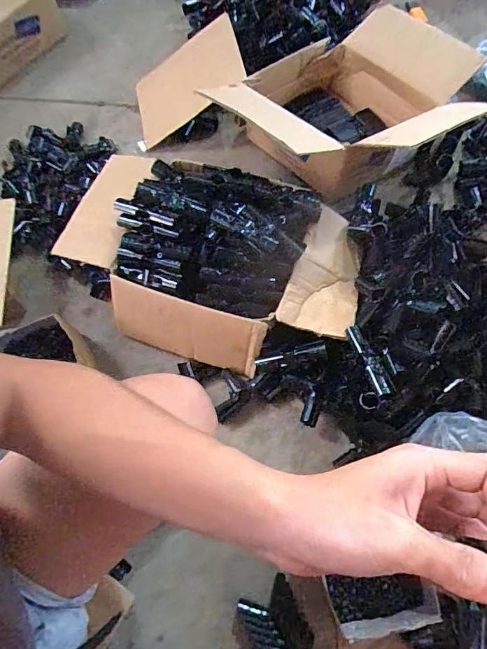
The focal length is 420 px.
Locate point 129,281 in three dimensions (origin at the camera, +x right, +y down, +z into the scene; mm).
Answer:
(-211, -79, 765)

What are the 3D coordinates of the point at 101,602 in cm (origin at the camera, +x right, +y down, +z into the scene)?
(-18.8, 36.9, 55.1)

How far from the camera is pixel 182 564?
2.287ft

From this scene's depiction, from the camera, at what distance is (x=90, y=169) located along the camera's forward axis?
3.330ft

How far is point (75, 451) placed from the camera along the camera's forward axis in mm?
285

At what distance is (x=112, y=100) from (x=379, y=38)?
0.719 metres

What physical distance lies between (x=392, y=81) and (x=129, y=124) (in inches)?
28.24

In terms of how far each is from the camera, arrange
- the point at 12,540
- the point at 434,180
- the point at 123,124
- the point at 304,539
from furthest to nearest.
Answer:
the point at 123,124, the point at 434,180, the point at 12,540, the point at 304,539

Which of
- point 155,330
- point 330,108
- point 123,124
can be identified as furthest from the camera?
point 123,124

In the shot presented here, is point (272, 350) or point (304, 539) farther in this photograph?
point (272, 350)

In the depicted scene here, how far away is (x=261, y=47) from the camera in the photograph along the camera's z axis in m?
1.139

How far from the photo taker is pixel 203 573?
27.18 inches

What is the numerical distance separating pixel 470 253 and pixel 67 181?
87.7 cm

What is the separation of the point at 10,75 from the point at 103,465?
4.653ft

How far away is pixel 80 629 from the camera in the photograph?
484 millimetres

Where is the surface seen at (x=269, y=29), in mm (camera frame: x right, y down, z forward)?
(69, -780, 1096)

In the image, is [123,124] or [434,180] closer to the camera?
[434,180]

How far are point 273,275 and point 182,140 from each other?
20.90 inches

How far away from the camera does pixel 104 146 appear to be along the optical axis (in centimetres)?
104.3

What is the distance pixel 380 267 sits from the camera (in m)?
0.766

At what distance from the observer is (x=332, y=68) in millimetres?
1038

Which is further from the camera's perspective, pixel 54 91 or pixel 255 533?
pixel 54 91

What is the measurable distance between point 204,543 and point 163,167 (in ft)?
2.313
